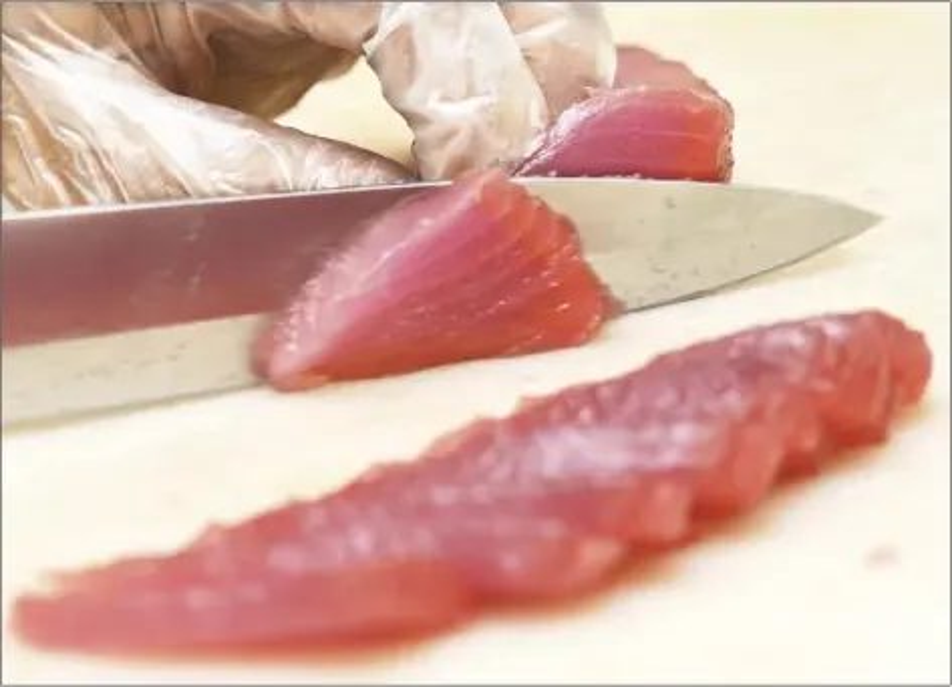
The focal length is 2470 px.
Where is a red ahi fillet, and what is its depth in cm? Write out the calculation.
Location: (512, 498)
Edge pixels: (21, 635), (930, 361)
Size in the image = sqrt((930 - 21)^2 + (635 - 361)^2) = 949 px
Actual size: about 15.5 cm
Depth = focal length * actual size / size in the image = 2470 * 15.5 / 949 = 40.3 cm
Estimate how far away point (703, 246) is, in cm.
51.2
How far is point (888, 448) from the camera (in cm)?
44.5
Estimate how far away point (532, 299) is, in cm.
47.9
